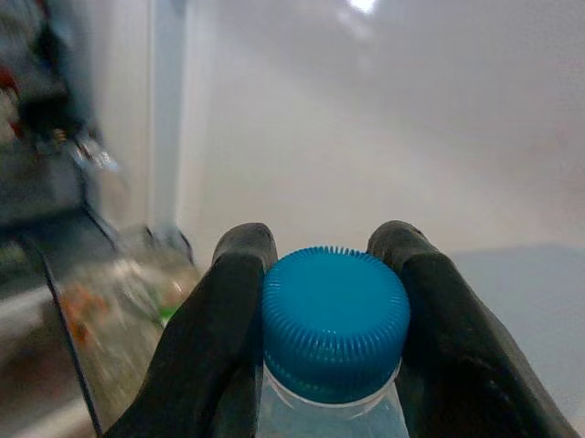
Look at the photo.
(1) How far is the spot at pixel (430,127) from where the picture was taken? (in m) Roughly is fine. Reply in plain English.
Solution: Measured from the camera, the spot at pixel (430,127) is 0.20 m away.
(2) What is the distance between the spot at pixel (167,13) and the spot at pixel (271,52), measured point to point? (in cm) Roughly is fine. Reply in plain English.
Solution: The direct distance between the spot at pixel (167,13) and the spot at pixel (271,52) works out to 10 cm.
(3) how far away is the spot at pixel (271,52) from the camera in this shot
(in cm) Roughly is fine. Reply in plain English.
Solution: The spot at pixel (271,52) is at a depth of 24 cm.
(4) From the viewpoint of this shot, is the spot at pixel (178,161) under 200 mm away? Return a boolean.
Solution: False
